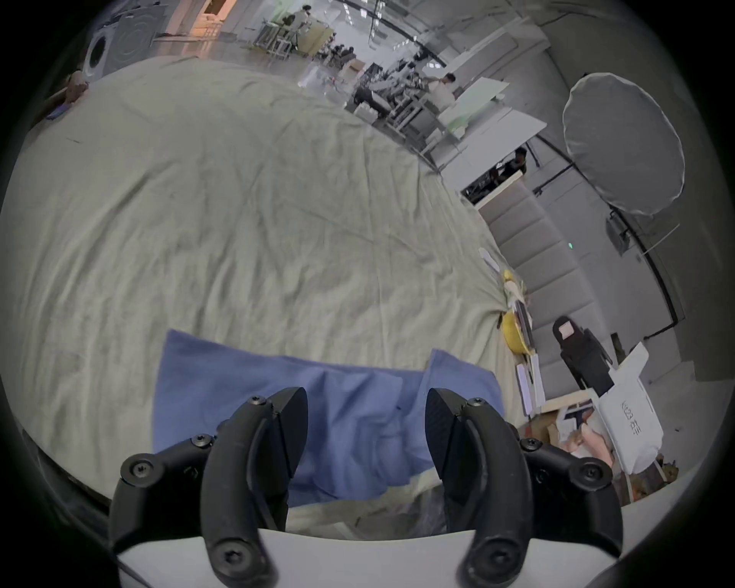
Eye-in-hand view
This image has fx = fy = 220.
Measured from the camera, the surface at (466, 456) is 6.0 cm away.
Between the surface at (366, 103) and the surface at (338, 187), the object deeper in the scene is the surface at (366, 103).
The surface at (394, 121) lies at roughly 327.9 cm from the camera.
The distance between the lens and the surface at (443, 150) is 322.3 cm.
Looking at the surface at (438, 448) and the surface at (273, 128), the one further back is the surface at (273, 128).
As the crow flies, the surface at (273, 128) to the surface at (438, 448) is 55.0 cm.
